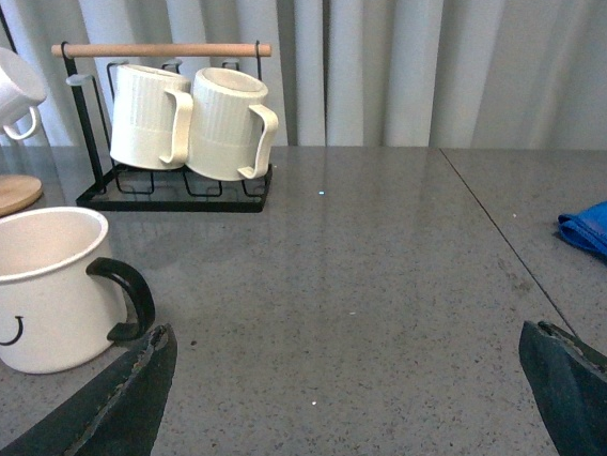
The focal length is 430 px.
1. Looking at this photo, what's the depth of the point at (589, 371), in centimeters?
About 7.8 centimetres.
2. What's the distance from my viewpoint to the point at (267, 234), in centimeters?
About 46.7 centimetres.
3. Estimate, in the real 3D scene, the distance from the point at (224, 73) to the point at (580, 242). Answer in centimeters.
About 41.0 centimetres.
4. The point at (224, 73) and the point at (475, 306): which of them is farther from the lens?
The point at (224, 73).
5. What is the distance between the camera and the point at (448, 128), in centimeters?
About 73.6 centimetres.
6. How far away from the viewer does the point at (294, 261) sit, in centimeters?
About 42.0 centimetres.
